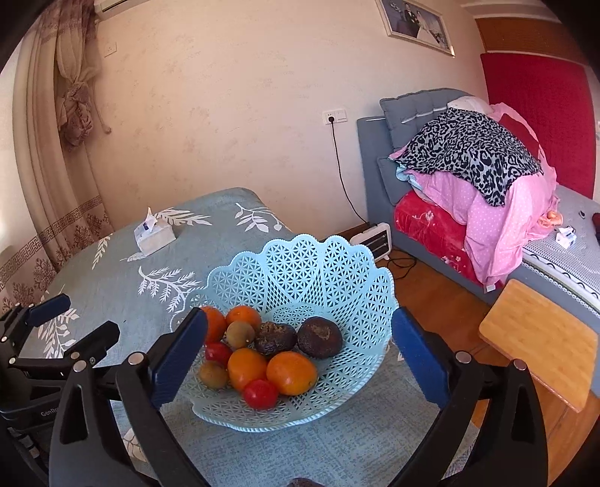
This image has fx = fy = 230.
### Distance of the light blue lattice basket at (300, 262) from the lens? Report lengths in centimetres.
From the viewpoint of this photo, the light blue lattice basket at (300, 262) is 27.4 centimetres away.

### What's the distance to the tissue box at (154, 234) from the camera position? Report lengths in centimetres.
The depth of the tissue box at (154, 234) is 46.1 centimetres.

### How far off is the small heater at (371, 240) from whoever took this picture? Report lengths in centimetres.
The distance between the lens and the small heater at (371, 240) is 136.4 centimetres.

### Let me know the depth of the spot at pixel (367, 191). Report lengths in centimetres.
The distance between the lens and the spot at pixel (367, 191) is 162.1 centimetres.

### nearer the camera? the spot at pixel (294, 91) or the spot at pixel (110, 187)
Weighing the spot at pixel (294, 91) against the spot at pixel (110, 187) for camera distance, the nearer is the spot at pixel (110, 187).

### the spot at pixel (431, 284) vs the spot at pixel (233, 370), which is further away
Of the spot at pixel (431, 284) and the spot at pixel (233, 370), the one farther from the camera is the spot at pixel (431, 284).

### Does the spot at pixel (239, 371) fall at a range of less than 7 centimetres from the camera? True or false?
False

